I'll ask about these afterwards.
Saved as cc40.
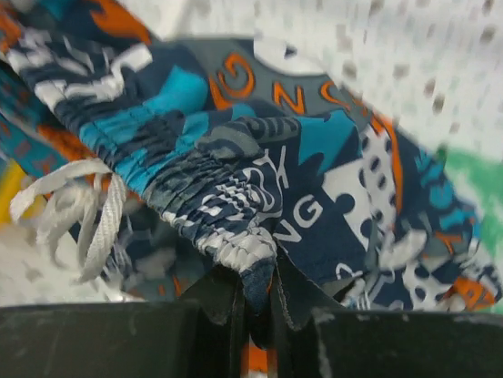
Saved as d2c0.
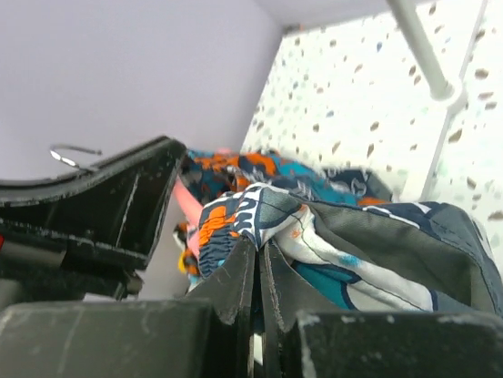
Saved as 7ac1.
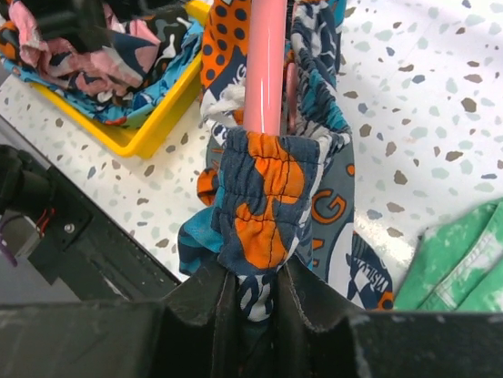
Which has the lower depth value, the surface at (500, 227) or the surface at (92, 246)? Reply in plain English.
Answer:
Between the surface at (500, 227) and the surface at (92, 246), the one closer to the camera is the surface at (500, 227).
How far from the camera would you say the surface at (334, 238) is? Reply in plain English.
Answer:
The distance between the lens and the surface at (334, 238) is 17.1 cm.
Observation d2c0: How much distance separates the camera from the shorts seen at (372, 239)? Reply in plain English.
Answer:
Measured from the camera, the shorts seen at (372, 239) are 17.9 cm away.
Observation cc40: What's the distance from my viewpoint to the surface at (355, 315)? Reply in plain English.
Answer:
The camera's distance to the surface at (355, 315) comes out to 3.3 cm.
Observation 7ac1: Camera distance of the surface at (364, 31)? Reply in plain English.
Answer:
Seen from the camera, the surface at (364, 31) lies at a depth of 50.9 cm.
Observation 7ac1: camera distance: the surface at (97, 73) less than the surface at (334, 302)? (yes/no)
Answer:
No.
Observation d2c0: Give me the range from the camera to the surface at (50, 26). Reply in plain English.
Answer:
The distance between the lens and the surface at (50, 26) is 62.2 cm.
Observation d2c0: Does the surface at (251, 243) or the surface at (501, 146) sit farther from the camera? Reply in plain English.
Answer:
Of the surface at (251, 243) and the surface at (501, 146), the more distant from the viewpoint is the surface at (501, 146).
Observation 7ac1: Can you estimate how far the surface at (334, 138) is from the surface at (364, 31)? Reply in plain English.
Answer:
The estimated distance from the surface at (334, 138) to the surface at (364, 31) is 45.2 cm.
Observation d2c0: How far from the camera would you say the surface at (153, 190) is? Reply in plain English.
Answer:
Seen from the camera, the surface at (153, 190) lies at a depth of 22.9 cm.
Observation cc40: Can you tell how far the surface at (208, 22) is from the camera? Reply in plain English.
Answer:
The surface at (208, 22) is at a depth of 48.6 cm.
